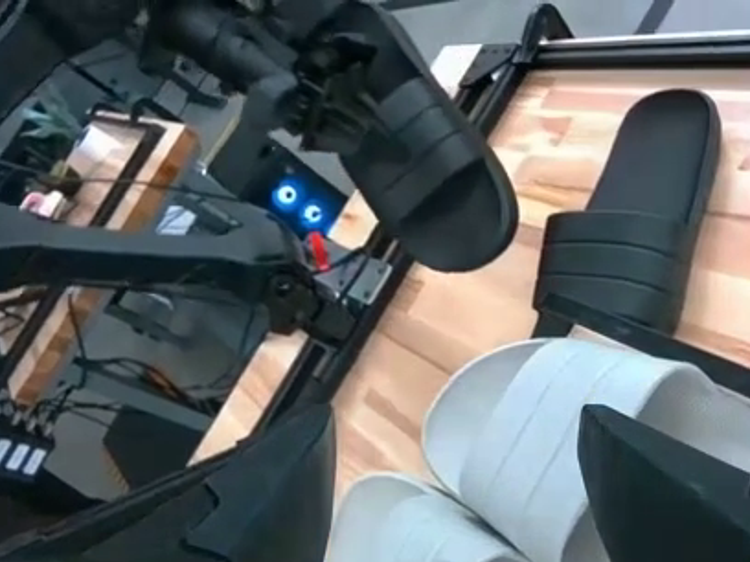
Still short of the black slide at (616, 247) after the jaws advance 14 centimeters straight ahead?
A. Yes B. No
A. Yes
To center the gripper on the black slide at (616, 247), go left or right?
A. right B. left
A. right
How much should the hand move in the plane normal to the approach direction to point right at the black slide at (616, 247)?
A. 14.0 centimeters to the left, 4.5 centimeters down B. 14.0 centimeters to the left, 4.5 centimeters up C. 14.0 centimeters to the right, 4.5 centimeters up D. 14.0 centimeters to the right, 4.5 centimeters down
D. 14.0 centimeters to the right, 4.5 centimeters down
